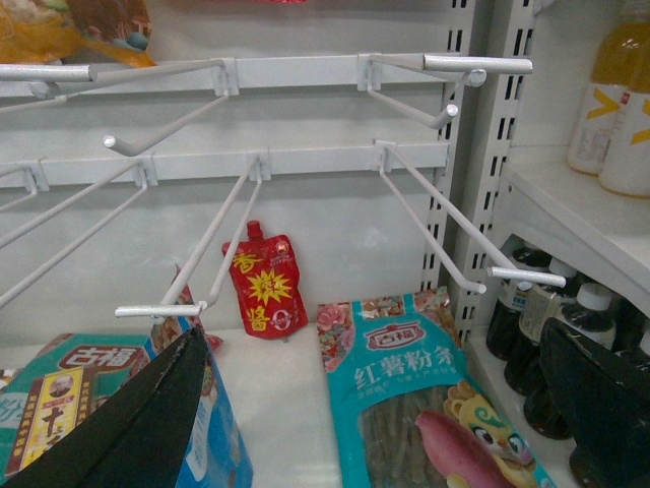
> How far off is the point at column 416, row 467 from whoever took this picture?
The camera is 38.3 centimeters from the point at column 416, row 467.
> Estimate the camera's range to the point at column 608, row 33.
That's 46.0 centimeters.
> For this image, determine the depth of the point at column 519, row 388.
Roughly 56.5 centimeters.
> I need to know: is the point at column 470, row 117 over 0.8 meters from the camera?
no
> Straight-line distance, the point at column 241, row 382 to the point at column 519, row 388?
approx 37.9 centimeters
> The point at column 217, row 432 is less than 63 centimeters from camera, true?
yes
